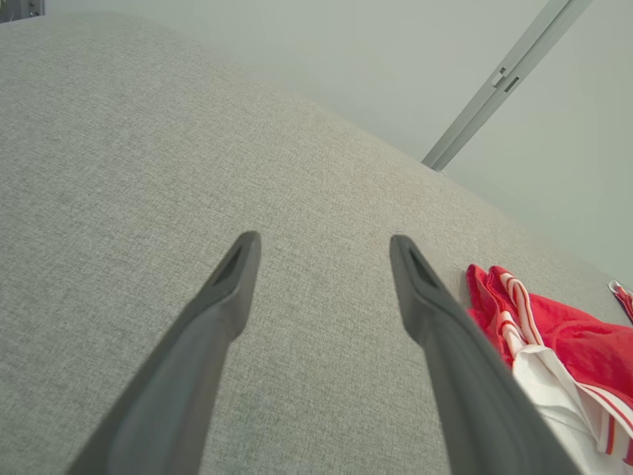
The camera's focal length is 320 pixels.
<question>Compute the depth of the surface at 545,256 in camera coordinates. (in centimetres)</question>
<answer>41.8 centimetres</answer>
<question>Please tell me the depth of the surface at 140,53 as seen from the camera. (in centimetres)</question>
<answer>31.4 centimetres</answer>
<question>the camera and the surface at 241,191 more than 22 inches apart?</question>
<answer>Nope</answer>
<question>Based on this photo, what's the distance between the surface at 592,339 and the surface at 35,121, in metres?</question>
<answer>0.431 metres</answer>
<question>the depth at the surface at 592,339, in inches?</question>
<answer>9.6 inches</answer>
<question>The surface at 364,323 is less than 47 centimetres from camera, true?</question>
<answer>Yep</answer>
